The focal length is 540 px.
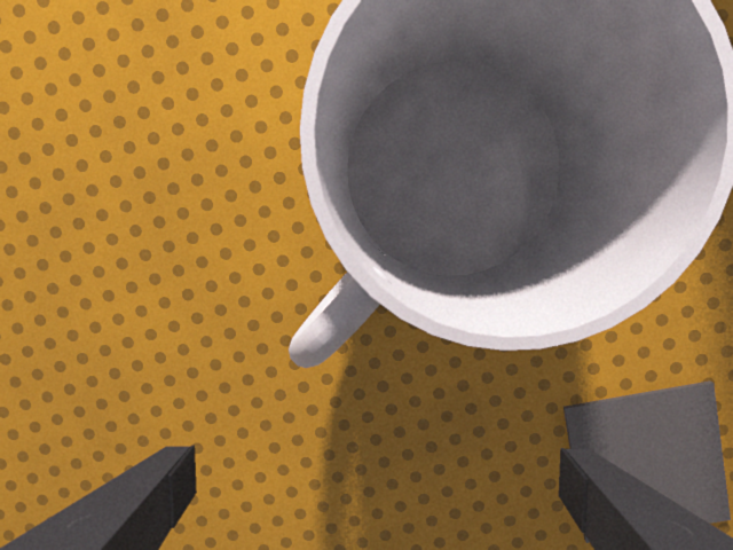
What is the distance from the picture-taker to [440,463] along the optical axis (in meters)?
0.240

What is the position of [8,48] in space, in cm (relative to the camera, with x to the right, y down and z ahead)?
(-14.7, -9.3, 22.3)

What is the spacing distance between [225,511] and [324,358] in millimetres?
144

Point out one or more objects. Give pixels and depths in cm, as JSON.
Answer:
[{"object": "mug", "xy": [512, 163], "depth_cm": 21.9}, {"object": "tile", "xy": [660, 444], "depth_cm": 23.3}]

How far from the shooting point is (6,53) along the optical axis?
223 millimetres

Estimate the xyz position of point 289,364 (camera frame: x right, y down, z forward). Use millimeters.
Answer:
(-34, 39, 236)

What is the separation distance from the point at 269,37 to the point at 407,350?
0.464 feet

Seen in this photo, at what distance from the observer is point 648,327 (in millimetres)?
229

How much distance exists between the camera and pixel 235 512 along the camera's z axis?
0.805 feet

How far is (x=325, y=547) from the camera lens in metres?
0.246

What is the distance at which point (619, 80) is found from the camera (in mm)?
152

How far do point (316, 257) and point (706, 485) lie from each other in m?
0.195

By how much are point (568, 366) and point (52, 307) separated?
0.225 m

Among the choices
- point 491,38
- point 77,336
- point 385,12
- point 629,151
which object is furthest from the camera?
point 77,336

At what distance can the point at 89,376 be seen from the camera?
0.786ft

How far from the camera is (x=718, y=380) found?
231mm

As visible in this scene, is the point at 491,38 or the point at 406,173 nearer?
the point at 491,38

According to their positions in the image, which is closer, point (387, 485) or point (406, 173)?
point (406, 173)
